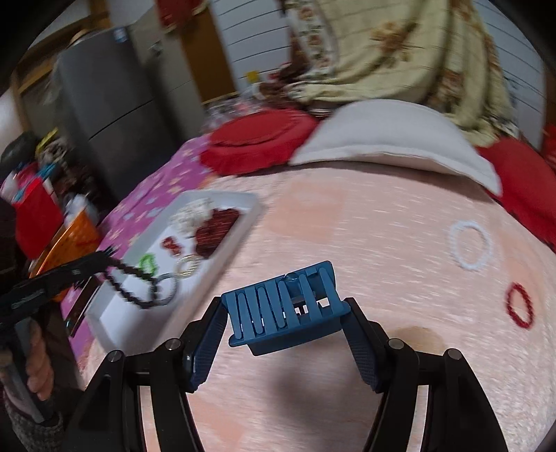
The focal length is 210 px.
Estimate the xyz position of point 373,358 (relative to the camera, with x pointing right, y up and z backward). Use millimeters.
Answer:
(35, -42, -67)

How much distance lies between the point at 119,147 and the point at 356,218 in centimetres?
137.5

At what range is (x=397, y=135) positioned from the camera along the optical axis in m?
0.301

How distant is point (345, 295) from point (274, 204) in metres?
0.204

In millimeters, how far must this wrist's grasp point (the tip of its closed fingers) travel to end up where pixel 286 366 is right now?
103

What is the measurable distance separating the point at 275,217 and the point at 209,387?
0.263 meters

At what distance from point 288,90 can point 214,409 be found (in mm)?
1004

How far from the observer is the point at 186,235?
0.348 metres

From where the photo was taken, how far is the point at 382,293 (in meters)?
0.218

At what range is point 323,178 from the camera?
388 millimetres

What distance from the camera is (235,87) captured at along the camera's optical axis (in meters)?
1.009

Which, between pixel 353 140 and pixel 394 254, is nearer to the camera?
pixel 394 254

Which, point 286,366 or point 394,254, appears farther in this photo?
point 394,254

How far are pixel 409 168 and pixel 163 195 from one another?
61.9cm

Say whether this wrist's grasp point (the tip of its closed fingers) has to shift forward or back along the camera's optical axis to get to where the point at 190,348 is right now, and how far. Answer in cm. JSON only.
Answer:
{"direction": "back", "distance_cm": 5.7}

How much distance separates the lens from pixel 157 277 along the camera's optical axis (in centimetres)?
30.6

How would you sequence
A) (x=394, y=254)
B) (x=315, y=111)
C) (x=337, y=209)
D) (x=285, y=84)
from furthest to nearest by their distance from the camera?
(x=285, y=84), (x=315, y=111), (x=337, y=209), (x=394, y=254)

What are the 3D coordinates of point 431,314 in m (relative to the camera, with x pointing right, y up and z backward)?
(0.167, -0.074, -0.184)

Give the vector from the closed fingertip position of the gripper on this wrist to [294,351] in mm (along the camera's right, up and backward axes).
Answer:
(14, -70, -70)

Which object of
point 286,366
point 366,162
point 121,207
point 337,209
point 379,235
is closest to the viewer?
point 286,366

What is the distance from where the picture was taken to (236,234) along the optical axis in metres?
0.306

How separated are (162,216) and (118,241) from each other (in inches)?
7.55

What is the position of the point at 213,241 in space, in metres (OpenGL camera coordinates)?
(-0.095, 0.007, -0.296)

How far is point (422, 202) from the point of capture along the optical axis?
292mm

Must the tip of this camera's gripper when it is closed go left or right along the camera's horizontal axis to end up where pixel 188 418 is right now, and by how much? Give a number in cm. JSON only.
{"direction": "left", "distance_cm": 2.7}

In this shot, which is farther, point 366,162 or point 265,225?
point 366,162

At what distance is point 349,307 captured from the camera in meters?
0.100
